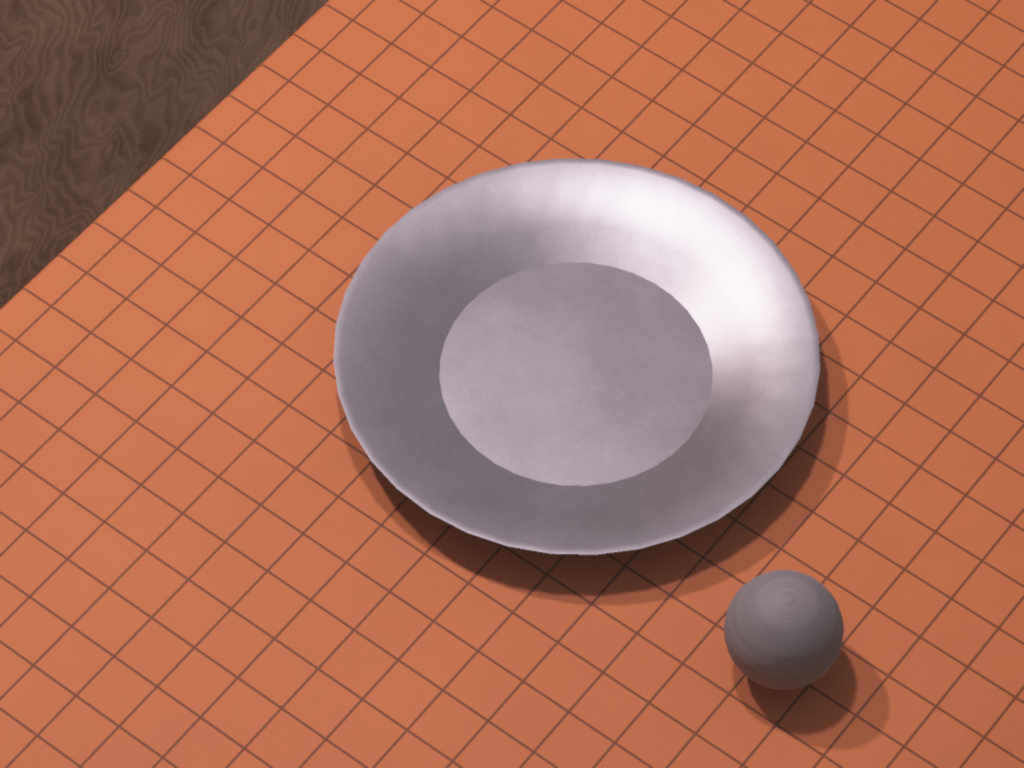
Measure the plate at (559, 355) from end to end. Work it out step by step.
Actual size ≈ 18.4 cm
Edge pixels: (334, 350), (819, 362)
Apparent size = √((819 − 334)² + (362 − 350)²) = 485 px
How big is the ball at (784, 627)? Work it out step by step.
Actual size ≈ 4.2 cm
Edge pixels: (784, 570), (784, 689)
Apparent size = 689 − 570 = 119 px
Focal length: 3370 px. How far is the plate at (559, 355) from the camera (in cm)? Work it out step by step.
Depth = focal length × actual size / apparent size = 3370 × 18.4 / 485 = 127.9 cm
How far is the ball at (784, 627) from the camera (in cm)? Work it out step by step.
Depth = focal length × actual size / apparent size = 3370 × 4.2 / 119 = 118.9 cm
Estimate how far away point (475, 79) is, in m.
1.38
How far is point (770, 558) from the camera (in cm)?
124.9
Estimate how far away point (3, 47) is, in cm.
147.9
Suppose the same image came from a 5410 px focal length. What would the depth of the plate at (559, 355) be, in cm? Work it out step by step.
Depth = focal length × actual size / apparent size = 5410 × 18.4 / 485 = 205.2 cm
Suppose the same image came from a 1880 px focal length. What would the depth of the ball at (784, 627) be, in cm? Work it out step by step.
Depth = focal length × actual size / apparent size = 1880 × 4.2 / 119 = 66.4 cm
